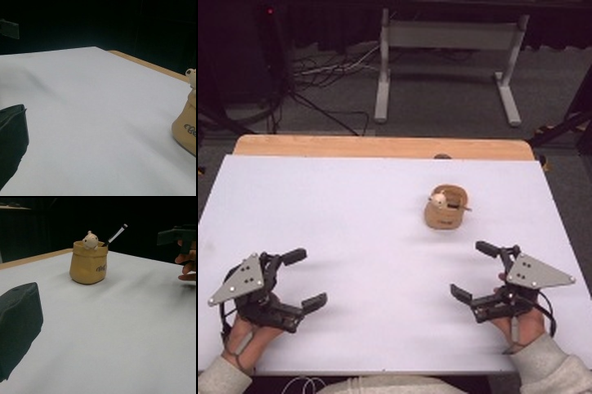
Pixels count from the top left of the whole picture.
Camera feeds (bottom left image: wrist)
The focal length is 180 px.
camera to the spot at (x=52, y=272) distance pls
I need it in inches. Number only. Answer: 17.3
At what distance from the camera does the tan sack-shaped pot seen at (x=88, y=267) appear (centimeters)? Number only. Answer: 36.6
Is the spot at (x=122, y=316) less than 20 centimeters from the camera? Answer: No.
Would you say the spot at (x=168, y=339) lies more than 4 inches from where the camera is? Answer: Yes.
